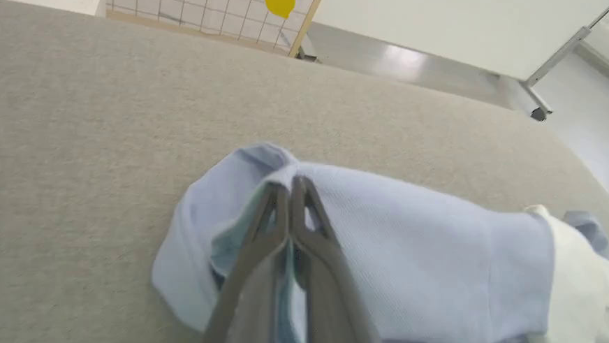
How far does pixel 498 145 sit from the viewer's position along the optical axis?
0.457 meters

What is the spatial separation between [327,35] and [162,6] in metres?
0.594

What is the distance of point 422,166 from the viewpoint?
34.8cm

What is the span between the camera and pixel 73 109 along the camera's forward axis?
0.214m

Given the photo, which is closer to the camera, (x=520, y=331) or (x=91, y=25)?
(x=520, y=331)

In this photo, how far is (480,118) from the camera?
49.5 cm

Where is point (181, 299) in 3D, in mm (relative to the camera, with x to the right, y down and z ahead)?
(-62, 64, 168)

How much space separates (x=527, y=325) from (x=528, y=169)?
0.301 metres

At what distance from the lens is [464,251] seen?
176 millimetres

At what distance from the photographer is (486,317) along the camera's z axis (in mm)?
178

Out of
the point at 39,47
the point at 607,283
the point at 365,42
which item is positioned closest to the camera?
the point at 39,47

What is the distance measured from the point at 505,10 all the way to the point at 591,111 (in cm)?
153.3

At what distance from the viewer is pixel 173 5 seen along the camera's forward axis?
763 millimetres

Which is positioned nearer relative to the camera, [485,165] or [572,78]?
[485,165]

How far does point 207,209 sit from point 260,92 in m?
0.149

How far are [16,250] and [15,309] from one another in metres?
0.029

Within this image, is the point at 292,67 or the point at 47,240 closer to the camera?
the point at 47,240

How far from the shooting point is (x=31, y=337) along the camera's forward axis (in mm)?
140

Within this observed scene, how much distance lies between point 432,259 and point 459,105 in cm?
39.4

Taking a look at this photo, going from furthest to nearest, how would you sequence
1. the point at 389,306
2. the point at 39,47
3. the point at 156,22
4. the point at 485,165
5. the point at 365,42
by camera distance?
1. the point at 365,42
2. the point at 156,22
3. the point at 485,165
4. the point at 39,47
5. the point at 389,306

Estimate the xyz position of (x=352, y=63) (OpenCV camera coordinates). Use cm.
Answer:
(16.2, -36.9, 117.3)

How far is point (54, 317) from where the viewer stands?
0.148 m

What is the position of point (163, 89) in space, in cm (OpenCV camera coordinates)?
(-11.2, -6.6, 26.1)
